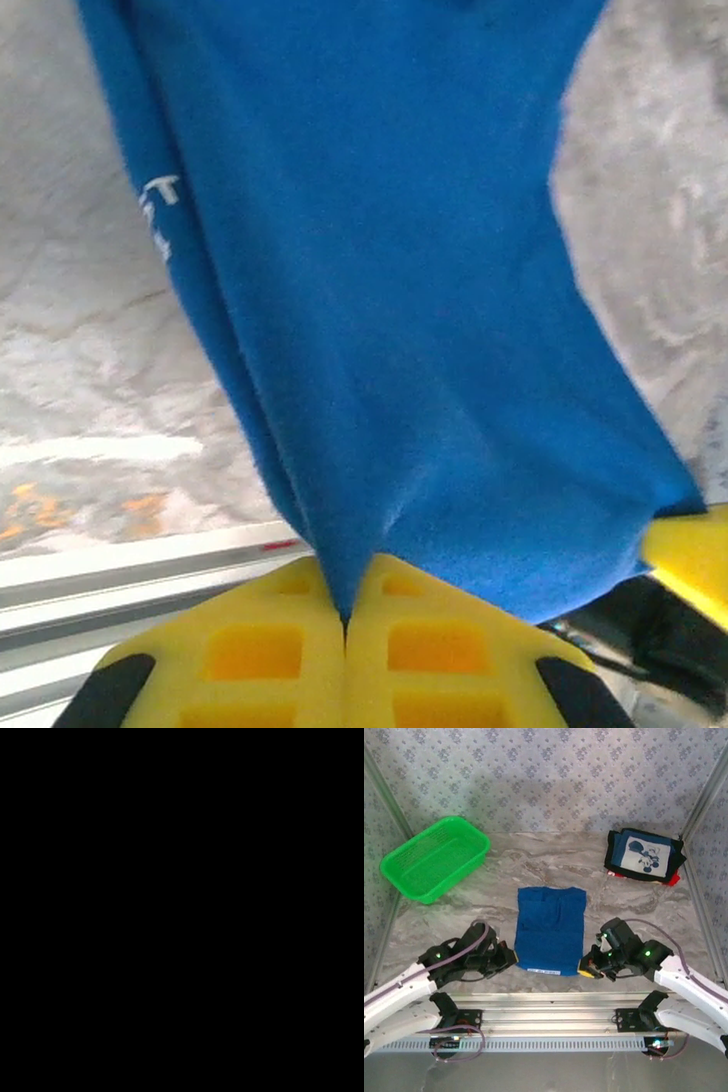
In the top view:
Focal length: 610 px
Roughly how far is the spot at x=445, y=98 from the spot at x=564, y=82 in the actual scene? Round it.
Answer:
4 in.
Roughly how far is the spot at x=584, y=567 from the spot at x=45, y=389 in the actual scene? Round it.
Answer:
7 in.
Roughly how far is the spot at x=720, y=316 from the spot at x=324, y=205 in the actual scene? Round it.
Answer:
20 in.
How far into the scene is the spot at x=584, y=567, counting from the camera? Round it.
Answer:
8 in.
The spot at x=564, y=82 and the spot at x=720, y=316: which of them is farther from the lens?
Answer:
The spot at x=720, y=316.
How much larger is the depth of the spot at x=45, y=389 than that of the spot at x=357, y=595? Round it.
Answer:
4 in.
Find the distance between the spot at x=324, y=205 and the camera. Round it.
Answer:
8 in.
